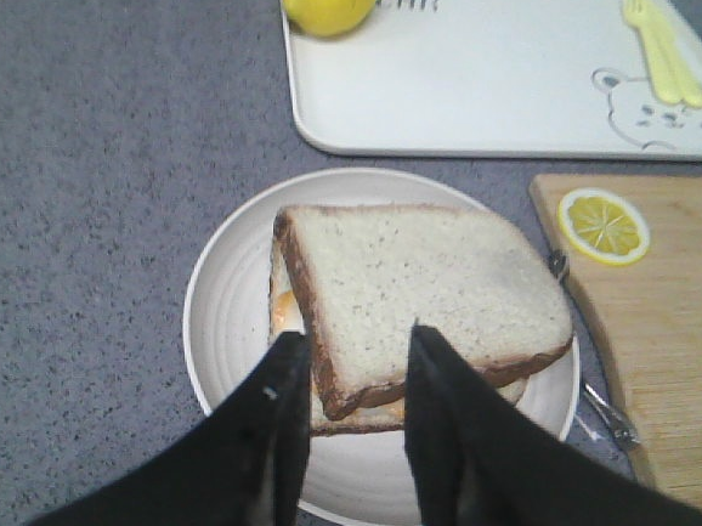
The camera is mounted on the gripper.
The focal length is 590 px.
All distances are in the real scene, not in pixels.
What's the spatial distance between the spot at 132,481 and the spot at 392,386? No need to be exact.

Estimated: 19 centimetres.

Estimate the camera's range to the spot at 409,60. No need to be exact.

It's roughly 46 centimetres from the lens.

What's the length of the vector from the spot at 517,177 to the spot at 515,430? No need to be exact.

Roughly 35 centimetres in a straight line.

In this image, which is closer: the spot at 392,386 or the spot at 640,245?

Looks like the spot at 392,386.

